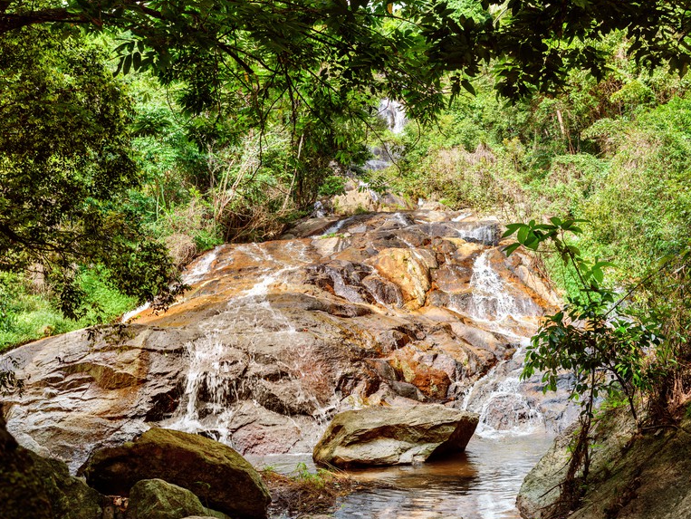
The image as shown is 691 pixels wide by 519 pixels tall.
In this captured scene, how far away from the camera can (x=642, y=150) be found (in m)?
15.7

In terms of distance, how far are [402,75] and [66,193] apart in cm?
343

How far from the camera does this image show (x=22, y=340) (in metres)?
12.9

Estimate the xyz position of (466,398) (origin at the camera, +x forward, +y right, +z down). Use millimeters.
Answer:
(11427, 2755, 3146)

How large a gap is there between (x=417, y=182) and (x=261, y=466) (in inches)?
801

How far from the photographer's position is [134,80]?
17.9 metres

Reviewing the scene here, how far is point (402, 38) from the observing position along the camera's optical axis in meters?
3.69

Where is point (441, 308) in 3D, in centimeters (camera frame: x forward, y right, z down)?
(1533, 292, 149)

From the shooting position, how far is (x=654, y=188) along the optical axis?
13709 mm

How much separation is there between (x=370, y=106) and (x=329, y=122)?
15.5 inches

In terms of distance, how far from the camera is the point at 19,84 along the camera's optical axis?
4.62m

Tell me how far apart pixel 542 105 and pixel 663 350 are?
2261 centimetres

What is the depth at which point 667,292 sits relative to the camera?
362 centimetres

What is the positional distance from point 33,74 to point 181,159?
49.5ft

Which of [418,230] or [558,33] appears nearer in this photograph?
[558,33]

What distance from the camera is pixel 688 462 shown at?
10.1ft

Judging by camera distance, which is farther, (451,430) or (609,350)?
(451,430)

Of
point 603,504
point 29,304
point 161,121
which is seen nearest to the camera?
point 603,504

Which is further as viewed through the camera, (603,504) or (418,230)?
(418,230)

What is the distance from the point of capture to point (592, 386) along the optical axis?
141 inches

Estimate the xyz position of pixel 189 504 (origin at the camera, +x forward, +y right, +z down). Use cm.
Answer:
(454, -142, 222)

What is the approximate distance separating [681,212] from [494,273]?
26.6ft

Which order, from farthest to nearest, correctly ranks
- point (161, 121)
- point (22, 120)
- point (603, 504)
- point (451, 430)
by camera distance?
point (451, 430)
point (161, 121)
point (22, 120)
point (603, 504)
